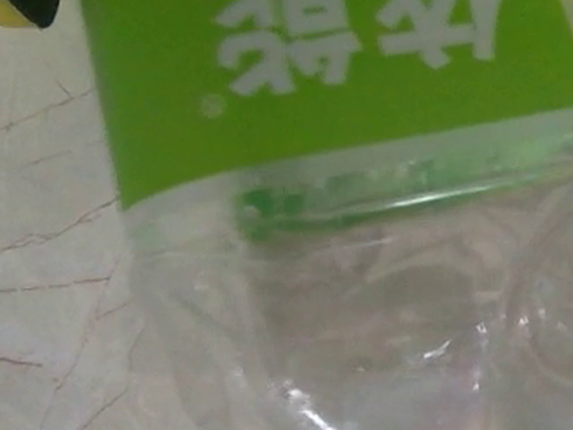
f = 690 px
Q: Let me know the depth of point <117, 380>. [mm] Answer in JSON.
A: {"answer_mm": 109}
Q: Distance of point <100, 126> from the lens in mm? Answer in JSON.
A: {"answer_mm": 115}
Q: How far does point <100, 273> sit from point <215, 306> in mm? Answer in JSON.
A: {"answer_mm": 20}
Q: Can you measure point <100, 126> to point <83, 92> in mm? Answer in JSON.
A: {"answer_mm": 7}
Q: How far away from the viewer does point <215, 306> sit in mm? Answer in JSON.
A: {"answer_mm": 105}
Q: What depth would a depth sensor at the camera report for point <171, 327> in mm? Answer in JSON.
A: {"answer_mm": 110}
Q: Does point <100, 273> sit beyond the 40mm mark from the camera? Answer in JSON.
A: {"answer": true}
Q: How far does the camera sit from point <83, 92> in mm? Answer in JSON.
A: {"answer_mm": 115}
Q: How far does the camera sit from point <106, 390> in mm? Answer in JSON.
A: {"answer_mm": 109}
